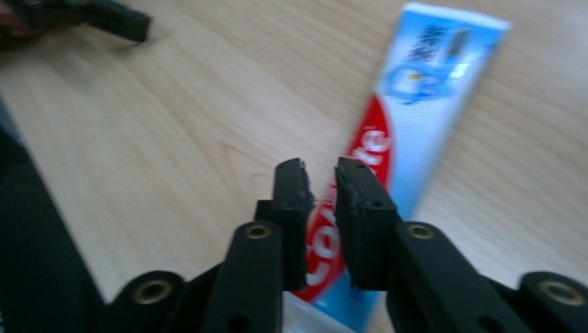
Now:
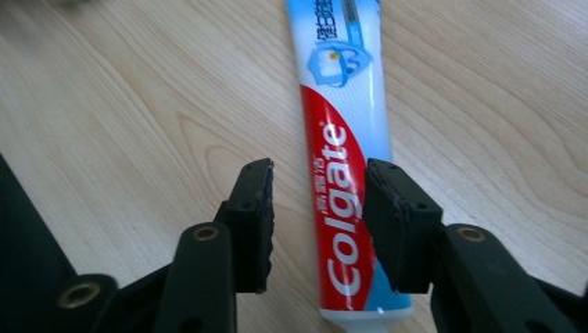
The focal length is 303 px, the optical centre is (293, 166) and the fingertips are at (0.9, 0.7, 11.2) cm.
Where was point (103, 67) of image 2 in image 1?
[150, 102]
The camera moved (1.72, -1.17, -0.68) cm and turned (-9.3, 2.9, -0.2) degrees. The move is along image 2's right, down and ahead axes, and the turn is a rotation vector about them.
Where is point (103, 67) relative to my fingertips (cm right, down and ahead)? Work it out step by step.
Same point in image 1: (150, 102)
Lens distortion: small
Without the rotation = (150, 102) rotated by (9.3, -2.9, 0.2) degrees = (123, 45)
Shift in y = 45 - 67 = -22 px
Pixels from centre = 45 - 166 = -121 px
Depth = (focal length · move down - pixels from centre · move ahead) / shift = (303 · (-1.17) - (-121) · (-0.68)) / (-22) = (-354.51 - 82.28) / (-22) = -436.79 / (-22) = 19.9 cm
Right of the camera ≈ -12.6 cm
Down from the camera ≈ -6.6 cm
Offset = (right, down, depth) - fingertips = (-12.6, -6.6, 19.9) - (0.9, 0.7, 11.2) = (-13.5, -7.3, 8.7) cm
Would the fingertips close on that exact spot? no
